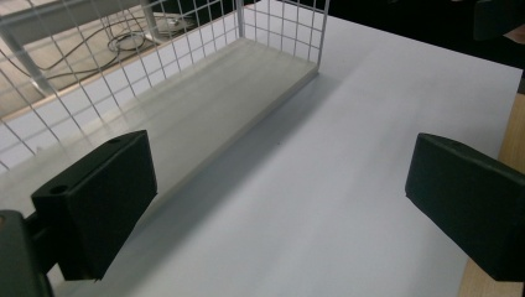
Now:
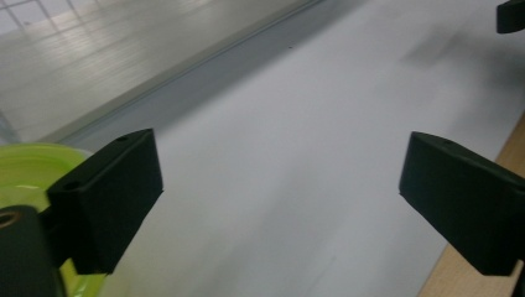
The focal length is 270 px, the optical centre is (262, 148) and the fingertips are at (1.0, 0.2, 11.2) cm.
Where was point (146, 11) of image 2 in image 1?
[163, 111]
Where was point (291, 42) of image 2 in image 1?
[278, 138]
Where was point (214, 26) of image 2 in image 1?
[221, 124]
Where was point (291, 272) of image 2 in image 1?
out of view
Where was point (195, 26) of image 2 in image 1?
[206, 124]
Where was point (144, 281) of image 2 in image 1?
out of view
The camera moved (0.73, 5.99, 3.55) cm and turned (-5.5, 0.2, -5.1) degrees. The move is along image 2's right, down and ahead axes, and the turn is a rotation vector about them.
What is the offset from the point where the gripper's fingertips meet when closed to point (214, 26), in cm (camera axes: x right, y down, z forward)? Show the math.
Match in image 1: (221, 124)
Lens distortion: small
With the camera's turn undone = (221, 124) rotated by (5.5, -0.2, 5.1) degrees = (223, 94)
Shift in y = 94 - 26 = 68 px
Pixels from centre = 94 - 148 = -54 px
Depth = (focal length × move down - pixels from centre × move ahead) / shift = (270 × 5.99 - (-54) × 3.55) / 68 = (1617.3 - (-191.7)) / 68 = 1809 / 68 = 26.6 cm
Right of the camera = (x - centre x) × depth / focal length = (214 - 262) × 26.6 / 270 = -4.7 cm
Down from the camera = (y - centre y) × depth / focal length = (26 - 148) × 26.6 / 270 = -12.0 cm
From the fingertips = (right, down, depth) - fingertips = (-4.7, -12.0, 26.6) - (1.0, 0.2, 11.2) = (-5.7, -12.2, 15.4) cm
Is that point where the fingertips would close? no
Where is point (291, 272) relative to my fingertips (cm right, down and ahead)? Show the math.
Match in image 1: out of view, so can't triangulate
Depth ≈ 15.2 cm
Right of the camera = (x - centre x) × depth / focal length = (291 - 262) × 15.2 / 270 = 1.6 cm
Down from the camera = (y - centre y) × depth / focal length = (272 - 148) × 15.2 / 270 = 7.0 cm
From the fingertips = (right, down, depth) - fingertips = (1.6, 7.0, 15.2) - (1.0, 0.2, 11.2) = (0.6, 6.8, 4.0) cm
Is that point where the fingertips would close? no
